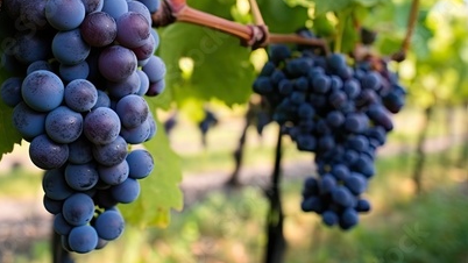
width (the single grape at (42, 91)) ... 1.6 centimetres
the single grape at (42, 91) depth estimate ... 31.1 centimetres
